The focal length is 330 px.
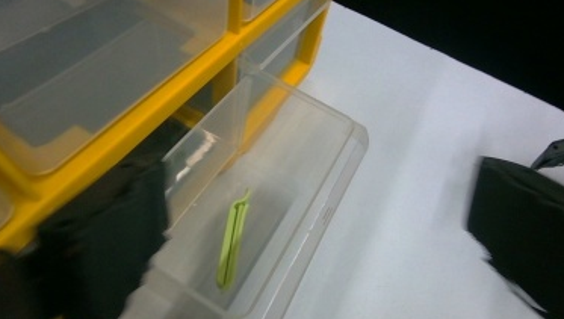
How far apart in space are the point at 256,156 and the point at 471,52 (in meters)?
0.524

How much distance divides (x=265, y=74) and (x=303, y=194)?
11.4cm

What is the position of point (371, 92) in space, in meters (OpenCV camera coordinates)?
(0.097, -0.072, 0.353)

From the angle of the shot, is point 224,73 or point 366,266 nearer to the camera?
point 224,73

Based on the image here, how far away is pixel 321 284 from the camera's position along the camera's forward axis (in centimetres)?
23.0

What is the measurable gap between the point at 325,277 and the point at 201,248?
0.090 metres

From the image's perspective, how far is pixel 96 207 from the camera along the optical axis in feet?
0.222

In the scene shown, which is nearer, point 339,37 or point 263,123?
point 263,123

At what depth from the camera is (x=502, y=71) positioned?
0.596 meters

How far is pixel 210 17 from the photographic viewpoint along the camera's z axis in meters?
0.152

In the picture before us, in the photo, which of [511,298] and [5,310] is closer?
[5,310]

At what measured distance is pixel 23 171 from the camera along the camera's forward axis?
104 millimetres

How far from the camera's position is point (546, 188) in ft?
0.234

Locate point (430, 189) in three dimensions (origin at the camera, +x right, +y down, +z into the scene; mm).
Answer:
(135, 28, 295)

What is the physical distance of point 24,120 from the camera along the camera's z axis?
96mm

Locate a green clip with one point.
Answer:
(233, 238)

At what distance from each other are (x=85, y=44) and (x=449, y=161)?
1.036 feet

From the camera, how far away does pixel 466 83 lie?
392mm
